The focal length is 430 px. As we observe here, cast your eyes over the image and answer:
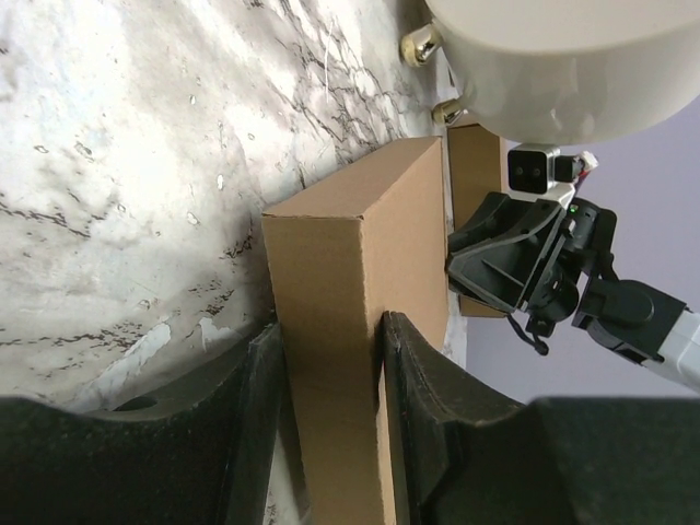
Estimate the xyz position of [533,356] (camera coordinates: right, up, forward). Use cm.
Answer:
(29.2, -14.3, 69.6)

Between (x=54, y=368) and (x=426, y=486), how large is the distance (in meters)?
0.073

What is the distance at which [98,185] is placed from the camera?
0.091m

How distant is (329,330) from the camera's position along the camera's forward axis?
128 millimetres

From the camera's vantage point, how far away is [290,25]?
0.167m

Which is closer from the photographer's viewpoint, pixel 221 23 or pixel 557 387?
pixel 221 23

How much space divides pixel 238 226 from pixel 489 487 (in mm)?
109

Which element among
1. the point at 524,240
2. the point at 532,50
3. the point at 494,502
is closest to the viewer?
the point at 494,502

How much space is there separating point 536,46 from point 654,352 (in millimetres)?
286

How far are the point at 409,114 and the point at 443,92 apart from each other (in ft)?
0.592

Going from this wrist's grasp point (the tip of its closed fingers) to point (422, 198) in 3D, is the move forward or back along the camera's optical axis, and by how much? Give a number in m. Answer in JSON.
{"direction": "forward", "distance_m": 0.067}

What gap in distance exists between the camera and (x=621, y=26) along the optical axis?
0.243 metres

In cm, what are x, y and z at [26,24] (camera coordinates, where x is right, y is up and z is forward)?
(-6.0, 4.5, 7.8)

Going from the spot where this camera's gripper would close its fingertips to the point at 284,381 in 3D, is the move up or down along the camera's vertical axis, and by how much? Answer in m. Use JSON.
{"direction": "down", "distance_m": 0.020}

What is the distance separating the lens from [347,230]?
11.4 cm

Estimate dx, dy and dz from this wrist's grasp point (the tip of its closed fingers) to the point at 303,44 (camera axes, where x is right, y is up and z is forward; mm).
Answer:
(-14, 112, 28)

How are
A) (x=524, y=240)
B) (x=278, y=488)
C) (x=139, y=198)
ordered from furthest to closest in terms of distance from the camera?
(x=524, y=240) → (x=278, y=488) → (x=139, y=198)

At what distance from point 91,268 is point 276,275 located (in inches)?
1.90

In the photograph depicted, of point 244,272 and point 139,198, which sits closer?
point 139,198

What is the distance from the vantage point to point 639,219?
0.693 metres

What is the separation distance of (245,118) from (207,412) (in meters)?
0.101

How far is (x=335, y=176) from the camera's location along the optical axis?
0.171 metres

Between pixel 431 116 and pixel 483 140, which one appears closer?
pixel 431 116

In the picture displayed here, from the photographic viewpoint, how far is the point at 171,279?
0.110 metres

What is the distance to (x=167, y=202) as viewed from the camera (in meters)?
0.109

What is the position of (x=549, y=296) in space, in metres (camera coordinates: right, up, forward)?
(0.182, -0.027, 0.396)

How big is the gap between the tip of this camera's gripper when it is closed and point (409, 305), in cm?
5.3
